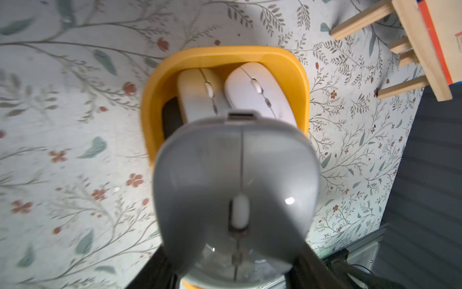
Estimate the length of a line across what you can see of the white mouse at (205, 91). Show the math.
Actual span ≈ 4.3 cm
Endpoints: (178, 98), (222, 87)
Apparent span = √((222 − 178)² + (98 − 87)²) = 45 px
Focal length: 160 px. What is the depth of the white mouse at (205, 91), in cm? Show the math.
Distance from the camera = focal length × actual span ÷ apparent span = 160 × 4.3 ÷ 45 = 15.3 cm
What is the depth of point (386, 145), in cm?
39.5
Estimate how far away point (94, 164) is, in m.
0.163
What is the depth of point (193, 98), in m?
0.139
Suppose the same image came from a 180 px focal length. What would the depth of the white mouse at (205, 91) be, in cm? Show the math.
Distance from the camera = focal length × actual span ÷ apparent span = 180 × 4.3 ÷ 45 = 17.2 cm
